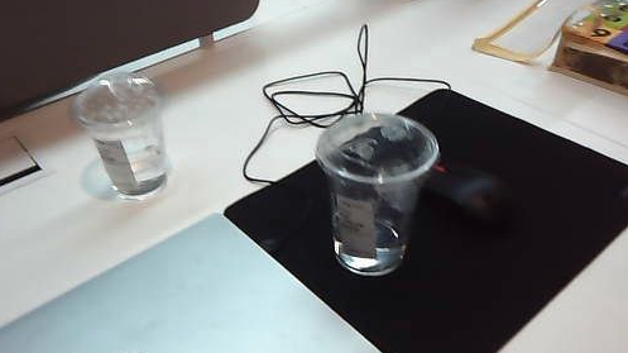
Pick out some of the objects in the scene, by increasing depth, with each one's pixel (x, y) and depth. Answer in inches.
clear plastic cup: [375, 167], 17.3 in
black computer mouse: [483, 198], 21.5 in
clear plastic cup: [120, 111], 21.9 in

